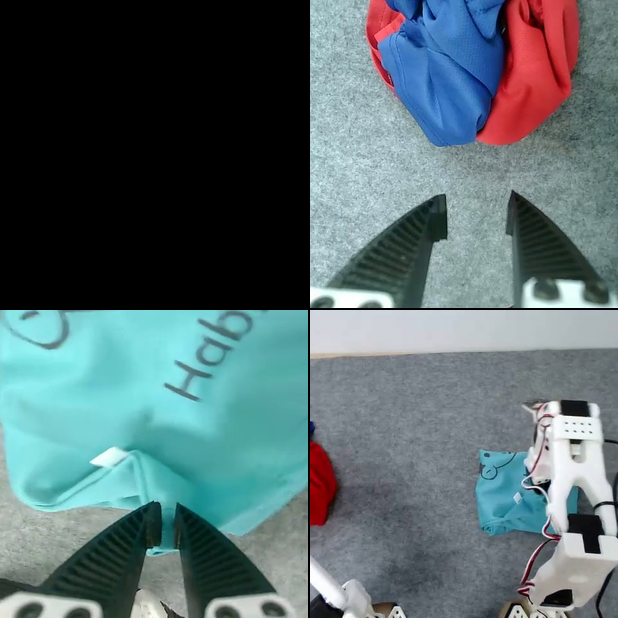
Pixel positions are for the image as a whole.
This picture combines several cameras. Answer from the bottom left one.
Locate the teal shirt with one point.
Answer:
(162, 406)

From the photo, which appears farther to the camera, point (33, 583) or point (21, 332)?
point (33, 583)

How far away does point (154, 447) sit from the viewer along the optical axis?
16.1cm

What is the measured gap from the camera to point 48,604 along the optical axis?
0.074 m

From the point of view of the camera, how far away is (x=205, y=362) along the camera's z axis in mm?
135

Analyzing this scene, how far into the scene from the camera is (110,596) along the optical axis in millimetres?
82

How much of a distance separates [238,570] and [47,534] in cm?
19.6

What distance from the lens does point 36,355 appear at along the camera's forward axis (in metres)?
0.143

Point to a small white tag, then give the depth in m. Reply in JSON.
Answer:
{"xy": [109, 457], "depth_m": 0.160}

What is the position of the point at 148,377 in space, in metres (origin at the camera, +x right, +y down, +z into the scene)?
(-0.003, -0.043, 0.143)

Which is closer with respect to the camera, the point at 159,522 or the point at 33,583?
the point at 159,522

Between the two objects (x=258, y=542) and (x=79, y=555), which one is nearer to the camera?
(x=79, y=555)

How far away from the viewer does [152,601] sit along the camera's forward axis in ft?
0.874

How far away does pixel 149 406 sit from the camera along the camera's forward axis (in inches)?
5.93

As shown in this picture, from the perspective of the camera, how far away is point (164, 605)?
0.277m

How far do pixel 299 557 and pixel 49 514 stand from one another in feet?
0.642

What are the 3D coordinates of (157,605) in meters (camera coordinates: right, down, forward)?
(0.003, 0.131, 0.269)

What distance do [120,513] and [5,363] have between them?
12.0cm
